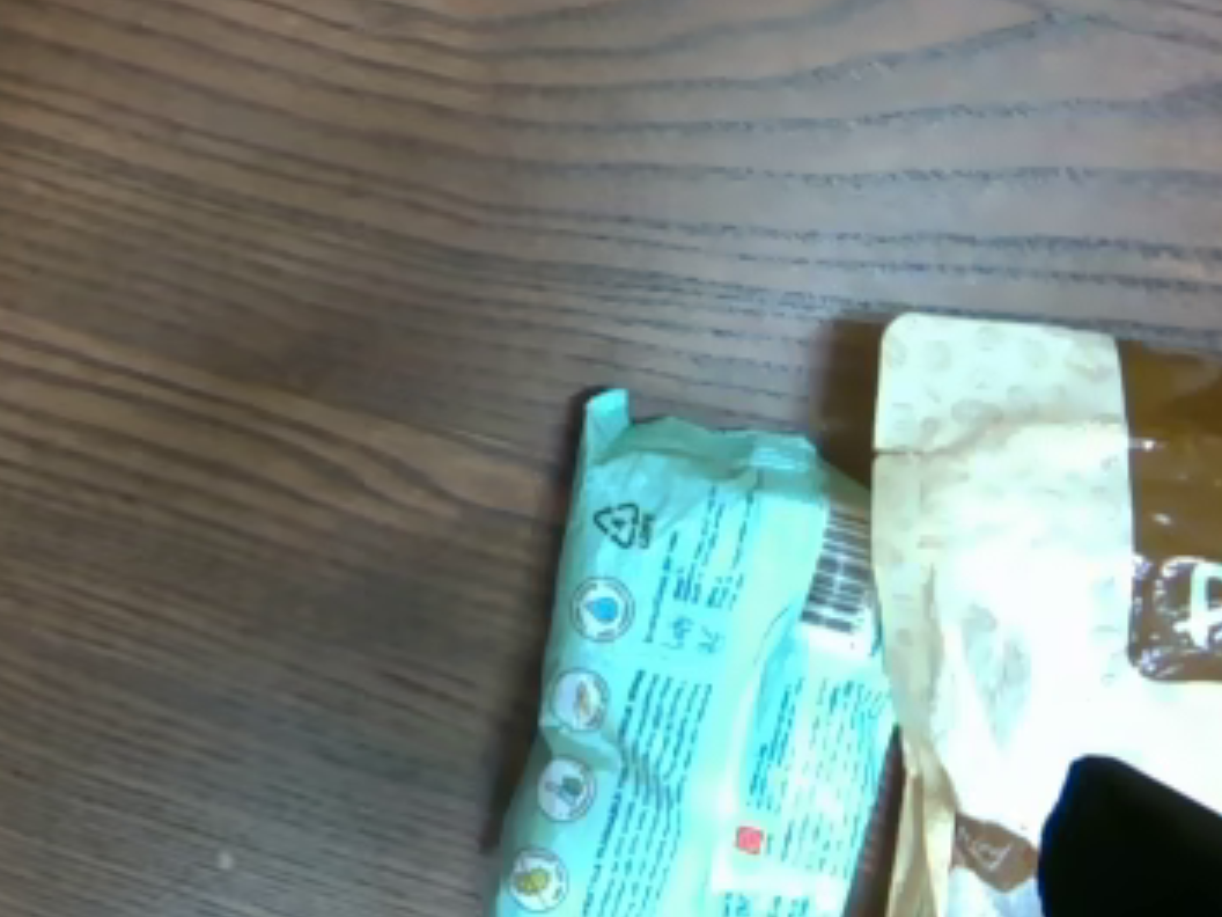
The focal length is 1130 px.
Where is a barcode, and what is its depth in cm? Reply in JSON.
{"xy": [834, 613], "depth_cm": 22.7}
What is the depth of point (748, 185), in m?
0.24
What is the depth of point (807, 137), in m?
0.24
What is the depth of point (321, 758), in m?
0.26
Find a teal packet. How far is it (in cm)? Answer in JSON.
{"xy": [696, 797], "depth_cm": 22.6}
